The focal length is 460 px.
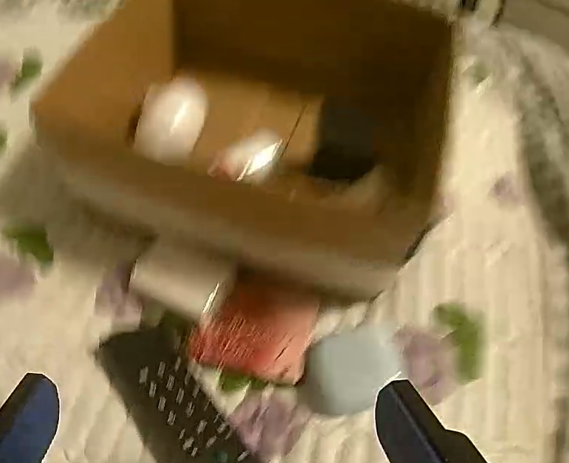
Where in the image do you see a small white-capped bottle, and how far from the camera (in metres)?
(253,153), 0.297 metres

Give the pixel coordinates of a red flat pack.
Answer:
(257, 330)

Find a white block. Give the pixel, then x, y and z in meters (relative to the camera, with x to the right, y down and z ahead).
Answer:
(179, 275), at (-0.061, 0.025, 0.260)

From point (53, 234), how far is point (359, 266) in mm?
205

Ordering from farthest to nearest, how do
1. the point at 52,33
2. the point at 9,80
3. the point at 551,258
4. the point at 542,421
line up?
the point at 52,33
the point at 9,80
the point at 551,258
the point at 542,421

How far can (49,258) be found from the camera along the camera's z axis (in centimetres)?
27.3

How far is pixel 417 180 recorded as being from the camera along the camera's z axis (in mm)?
255

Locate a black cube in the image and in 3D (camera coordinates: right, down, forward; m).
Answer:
(342,153), at (0.035, -0.047, 0.271)

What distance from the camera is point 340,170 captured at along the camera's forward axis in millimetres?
281

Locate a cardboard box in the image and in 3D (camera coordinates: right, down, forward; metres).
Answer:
[190, 204], at (-0.048, -0.014, 0.233)

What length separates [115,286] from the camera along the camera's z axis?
0.271m

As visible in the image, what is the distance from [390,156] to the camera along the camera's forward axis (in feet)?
1.111

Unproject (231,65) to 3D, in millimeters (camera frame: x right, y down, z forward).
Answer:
(-43, -146, 381)

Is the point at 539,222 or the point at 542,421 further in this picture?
the point at 539,222

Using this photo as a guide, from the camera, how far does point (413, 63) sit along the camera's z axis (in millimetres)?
328

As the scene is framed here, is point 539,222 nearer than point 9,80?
Yes

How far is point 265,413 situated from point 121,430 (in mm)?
79

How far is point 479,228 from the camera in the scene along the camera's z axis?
0.981 feet

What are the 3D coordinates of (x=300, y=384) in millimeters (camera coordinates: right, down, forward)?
(11, 87, 251)

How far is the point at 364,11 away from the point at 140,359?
0.279 metres

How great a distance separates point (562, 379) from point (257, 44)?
332mm

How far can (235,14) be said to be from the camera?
33.5 centimetres

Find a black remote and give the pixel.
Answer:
(205, 448)
